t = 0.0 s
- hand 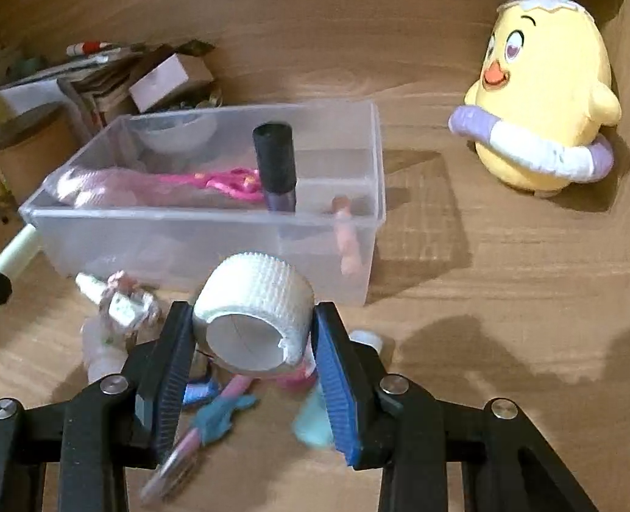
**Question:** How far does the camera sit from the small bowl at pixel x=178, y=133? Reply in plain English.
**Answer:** About 33.6 centimeters.

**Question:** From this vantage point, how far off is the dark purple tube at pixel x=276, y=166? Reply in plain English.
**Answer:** Maybe 23.8 centimeters.

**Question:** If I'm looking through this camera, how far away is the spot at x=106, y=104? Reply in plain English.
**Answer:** The camera is 33.0 centimeters from the spot at x=106, y=104.

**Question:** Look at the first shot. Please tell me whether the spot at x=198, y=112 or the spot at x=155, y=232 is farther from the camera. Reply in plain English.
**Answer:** That would be the spot at x=198, y=112.

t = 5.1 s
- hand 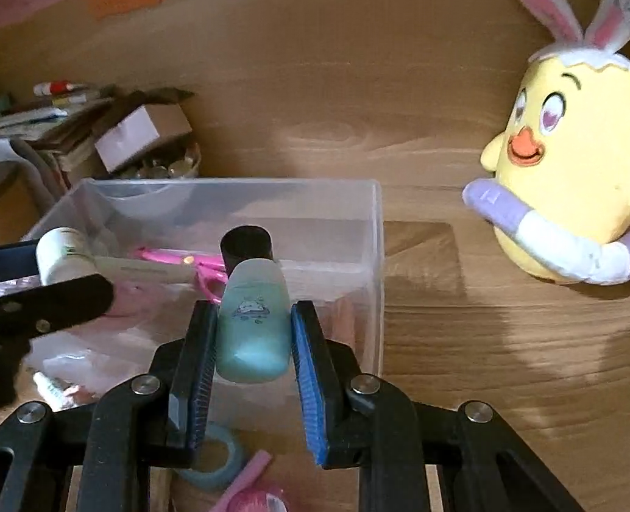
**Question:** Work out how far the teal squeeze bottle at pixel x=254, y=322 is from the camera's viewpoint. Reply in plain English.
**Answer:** 11.1 centimeters from the camera.

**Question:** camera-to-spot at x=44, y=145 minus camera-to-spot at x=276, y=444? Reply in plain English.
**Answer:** Roughly 7.0 centimeters farther from the camera.

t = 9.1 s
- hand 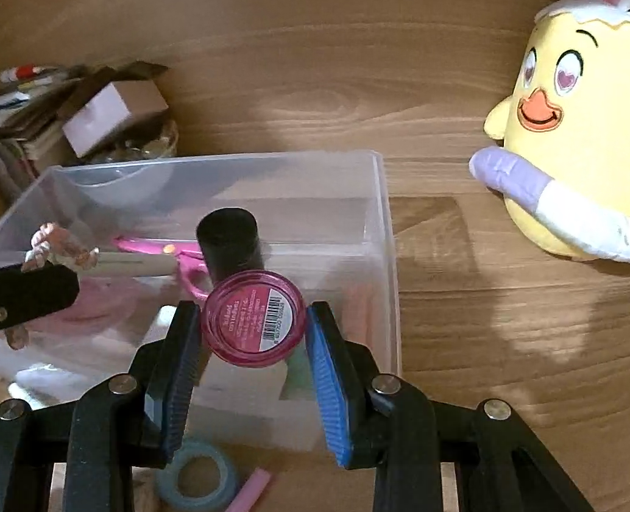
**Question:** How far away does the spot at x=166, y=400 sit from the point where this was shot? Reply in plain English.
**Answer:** Around 7.4 centimeters.

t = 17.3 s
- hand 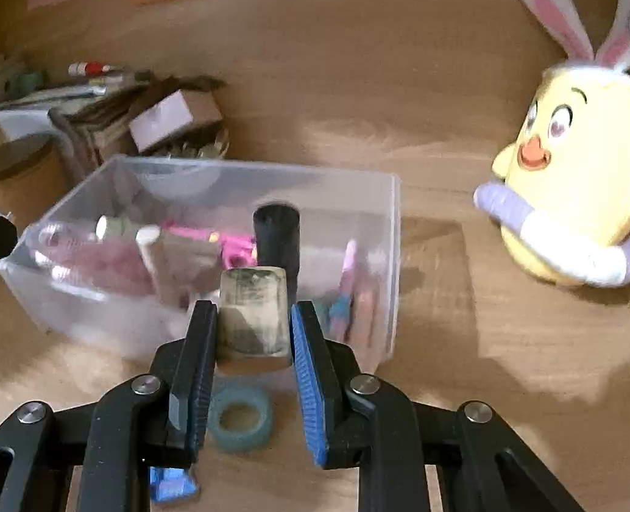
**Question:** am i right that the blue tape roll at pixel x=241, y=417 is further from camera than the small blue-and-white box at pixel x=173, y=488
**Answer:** yes

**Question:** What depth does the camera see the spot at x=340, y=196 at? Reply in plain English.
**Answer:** Looks like 29.0 centimeters.

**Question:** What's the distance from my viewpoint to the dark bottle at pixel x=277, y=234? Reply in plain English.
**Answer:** Its depth is about 20.3 centimeters.

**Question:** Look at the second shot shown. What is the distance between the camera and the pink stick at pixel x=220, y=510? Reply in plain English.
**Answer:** 15.7 centimeters or so.

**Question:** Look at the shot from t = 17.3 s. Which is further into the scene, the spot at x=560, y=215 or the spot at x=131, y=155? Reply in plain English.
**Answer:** Looks like the spot at x=131, y=155.

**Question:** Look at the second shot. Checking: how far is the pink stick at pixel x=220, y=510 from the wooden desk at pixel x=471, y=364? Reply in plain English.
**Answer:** ~17.2 centimeters

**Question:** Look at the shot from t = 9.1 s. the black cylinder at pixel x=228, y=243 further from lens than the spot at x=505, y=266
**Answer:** no

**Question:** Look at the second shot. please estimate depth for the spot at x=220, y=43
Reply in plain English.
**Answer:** It's roughly 30.2 centimeters from the lens.

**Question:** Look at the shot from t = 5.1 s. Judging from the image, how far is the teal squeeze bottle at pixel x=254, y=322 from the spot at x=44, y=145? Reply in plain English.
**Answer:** ~29.7 centimeters

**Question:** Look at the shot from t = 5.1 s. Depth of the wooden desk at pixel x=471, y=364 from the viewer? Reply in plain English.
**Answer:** 22.6 centimeters.

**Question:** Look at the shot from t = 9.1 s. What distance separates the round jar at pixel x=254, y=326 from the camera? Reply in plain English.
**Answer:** Roughly 12.1 centimeters from the viewpoint.

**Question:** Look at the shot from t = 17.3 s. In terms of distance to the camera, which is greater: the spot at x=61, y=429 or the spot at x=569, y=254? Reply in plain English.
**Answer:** The spot at x=569, y=254 is deeper.

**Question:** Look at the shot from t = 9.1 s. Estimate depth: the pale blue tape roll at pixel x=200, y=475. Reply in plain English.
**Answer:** About 16.0 centimeters.

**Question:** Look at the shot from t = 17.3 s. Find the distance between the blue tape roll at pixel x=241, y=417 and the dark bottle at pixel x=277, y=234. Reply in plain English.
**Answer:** ~11.2 centimeters

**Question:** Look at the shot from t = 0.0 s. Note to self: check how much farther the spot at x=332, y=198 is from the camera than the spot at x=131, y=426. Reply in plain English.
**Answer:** 25.8 centimeters more distance.

